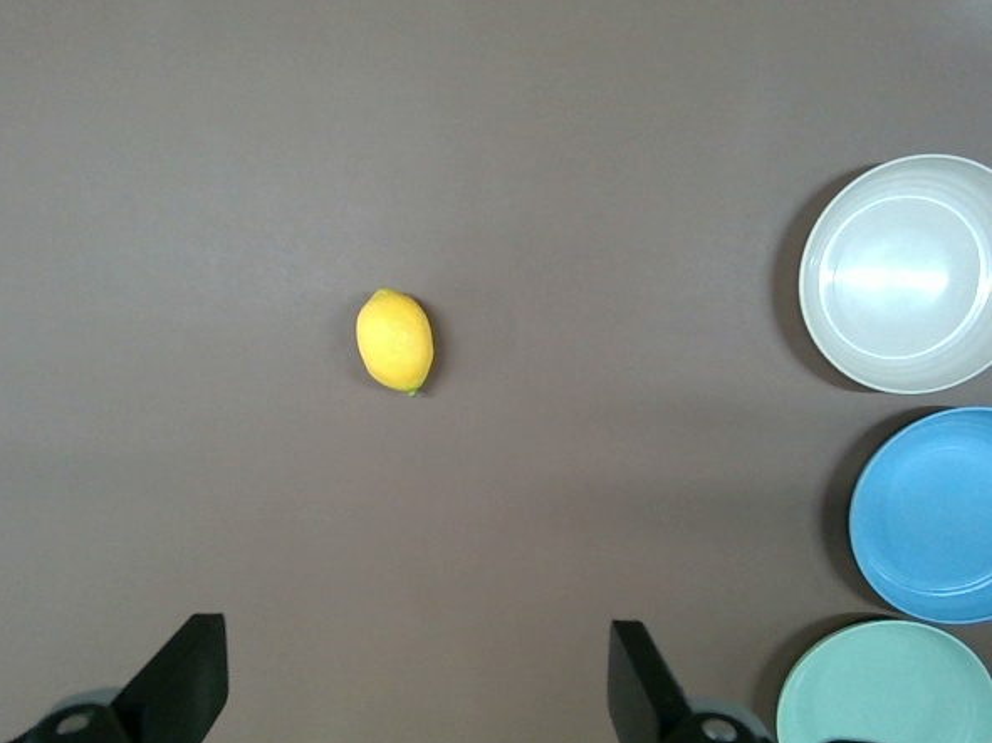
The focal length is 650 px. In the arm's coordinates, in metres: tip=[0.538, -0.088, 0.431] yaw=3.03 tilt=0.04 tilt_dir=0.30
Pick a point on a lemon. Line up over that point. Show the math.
Lemon: at (393, 322)
Going straight down, the gripper lands at: (467, 424)
Offset right in the image: about -0.058 m
Offset up in the image: about 0.093 m
Image right, in the arm's axes = (cos(yaw), sin(yaw)) = (cos(3.03), sin(3.03)) = (-0.994, 0.111)
Image up, in the arm's axes = (-sin(yaw), cos(yaw)) = (-0.111, -0.994)
Move = offset right * image right + offset up * image up = -0.058 * (-0.994, 0.111) + 0.093 * (-0.111, -0.994) = (0.047, -0.099) m
Target = tip + move = (0.538, -0.088) + (0.047, -0.099) = (0.585, -0.187) m
Distance to move = sqrt(0.047^2 + (-0.099)^2) = 0.110 m
Already lined up (within 0.02 m)? 0.110 >= 0.02, so no
